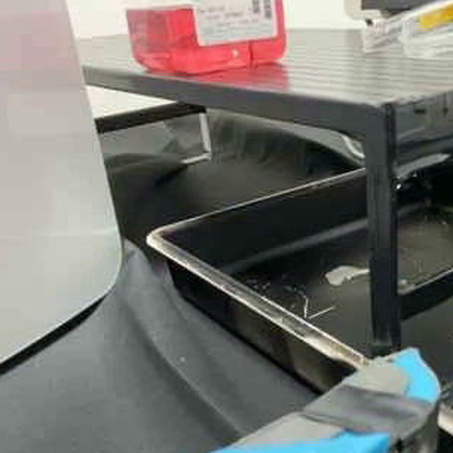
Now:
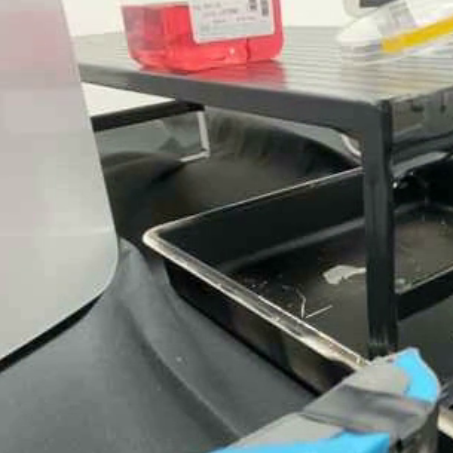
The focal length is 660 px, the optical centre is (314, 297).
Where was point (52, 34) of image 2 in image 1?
[57, 37]
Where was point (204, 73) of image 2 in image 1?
[207, 76]
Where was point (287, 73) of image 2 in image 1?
[289, 76]
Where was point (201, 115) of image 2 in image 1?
[202, 117]
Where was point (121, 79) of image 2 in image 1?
[124, 81]
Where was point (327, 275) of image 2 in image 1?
[329, 276]
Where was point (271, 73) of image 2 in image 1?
[273, 76]
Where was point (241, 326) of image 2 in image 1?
[244, 326]
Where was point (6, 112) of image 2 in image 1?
[11, 114]
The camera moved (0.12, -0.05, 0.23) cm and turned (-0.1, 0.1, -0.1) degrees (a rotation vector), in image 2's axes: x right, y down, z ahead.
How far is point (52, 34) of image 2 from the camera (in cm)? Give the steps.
Same point in image 1: (57, 37)
Lens distortion: too large to triangulate
Estimated depth ≈ 38.5 cm
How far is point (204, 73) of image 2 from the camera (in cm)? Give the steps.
Same point in image 1: (207, 76)
Lens distortion: small
Without the rotation = (207, 76) rotated by (0.1, -0.1, 0.1) degrees = (206, 74)
Disparity in x = 206 − 204 = 2 px, too small to triangulate
Estimated depth ≈ 35.8 cm
